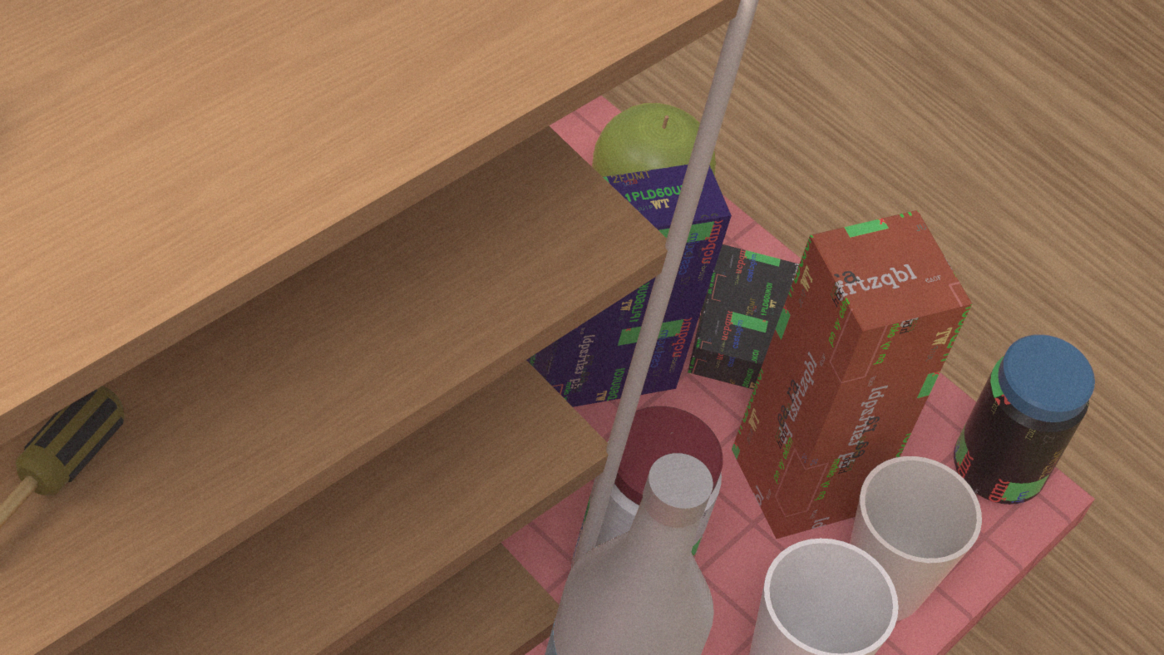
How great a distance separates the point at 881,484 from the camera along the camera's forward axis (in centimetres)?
138.9

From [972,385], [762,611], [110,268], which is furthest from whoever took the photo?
[972,385]

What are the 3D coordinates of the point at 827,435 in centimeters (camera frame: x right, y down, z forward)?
(14.0, 6.1, 135.2)

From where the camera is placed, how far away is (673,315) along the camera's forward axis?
56.02 inches

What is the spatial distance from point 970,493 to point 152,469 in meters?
0.563

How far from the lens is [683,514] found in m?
1.087

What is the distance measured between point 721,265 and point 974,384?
98.5cm

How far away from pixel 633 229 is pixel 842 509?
1.319ft

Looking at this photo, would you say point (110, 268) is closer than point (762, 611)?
Yes

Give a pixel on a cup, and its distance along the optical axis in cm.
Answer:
(915, 524), 142.0 cm

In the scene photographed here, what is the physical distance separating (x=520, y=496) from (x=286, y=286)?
214 millimetres

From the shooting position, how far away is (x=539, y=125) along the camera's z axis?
91.1cm

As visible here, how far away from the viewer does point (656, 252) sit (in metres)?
1.090

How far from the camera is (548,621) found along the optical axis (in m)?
1.364

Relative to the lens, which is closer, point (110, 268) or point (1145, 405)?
point (110, 268)

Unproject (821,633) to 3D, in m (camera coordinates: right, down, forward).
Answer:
(0.138, 0.177, 1.371)

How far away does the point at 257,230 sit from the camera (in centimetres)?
84.5

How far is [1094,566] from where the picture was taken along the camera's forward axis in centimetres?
233.9

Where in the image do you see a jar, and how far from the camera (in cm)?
(1024, 419), 140.8 cm
